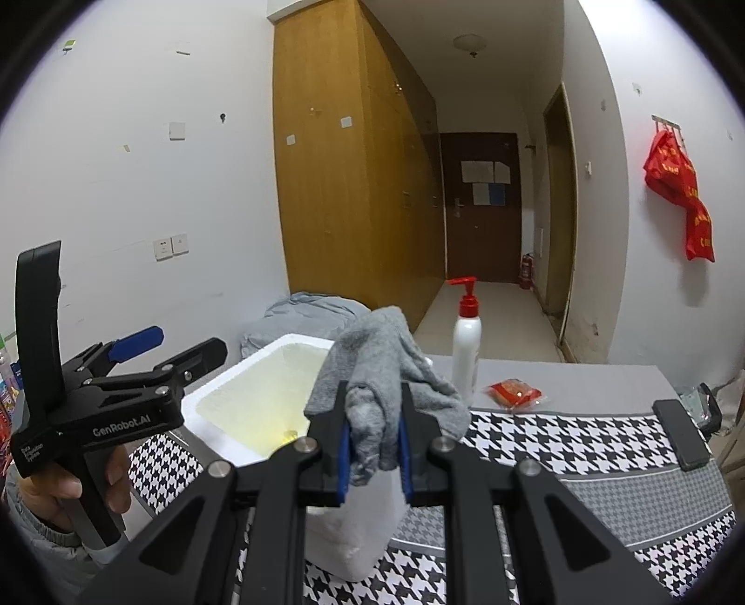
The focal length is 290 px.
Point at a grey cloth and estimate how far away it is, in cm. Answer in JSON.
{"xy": [319, 316], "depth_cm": 144.8}
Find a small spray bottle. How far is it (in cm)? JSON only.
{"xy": [466, 334], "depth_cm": 36.4}
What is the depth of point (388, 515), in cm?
19.9
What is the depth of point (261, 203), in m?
1.415
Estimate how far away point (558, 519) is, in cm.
4.7
